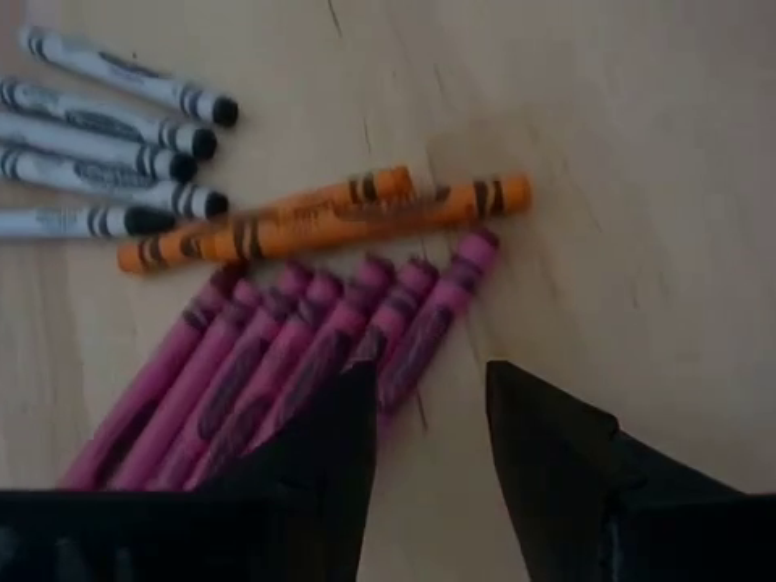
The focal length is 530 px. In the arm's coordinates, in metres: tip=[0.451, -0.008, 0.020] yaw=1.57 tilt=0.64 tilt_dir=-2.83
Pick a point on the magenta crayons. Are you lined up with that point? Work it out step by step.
Magenta crayons: at (285, 350)
Going straight down, the gripper lands at: (454, 393)
Gap right in the image ≈ -0.041 m
Gap up in the image ≈ 0.011 m
Image right, in the arm's axes = (cos(yaw), sin(yaw)) = (cos(1.57), sin(1.57)) = (0.001, 1.000)
Image up, in the arm's axes = (-sin(yaw), cos(yaw)) = (-1.000, 0.001)
Move = gap right × image right + gap up × image up = -0.041 × (0.001, 1.000) + 0.011 × (-1.000, 0.001) = (-0.011, -0.041) m
Goal = tip + move = (0.451, -0.008) + (-0.011, -0.041) = (0.440, -0.049) m
Distance to move = √((-0.011)² + (-0.041)²) = 0.042 m
Lined up (within 0.02 m)? 0.042 ≥ 0.02, so no
